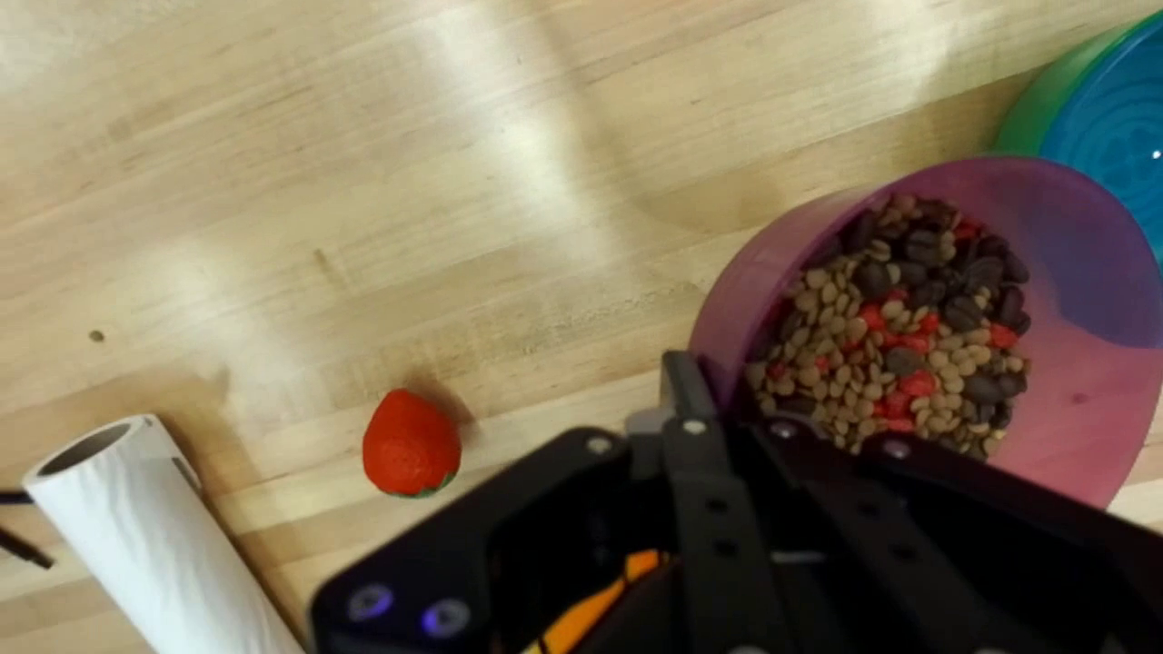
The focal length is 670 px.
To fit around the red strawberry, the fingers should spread 45 millimetres.
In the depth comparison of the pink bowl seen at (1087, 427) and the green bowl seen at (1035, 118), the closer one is the pink bowl.
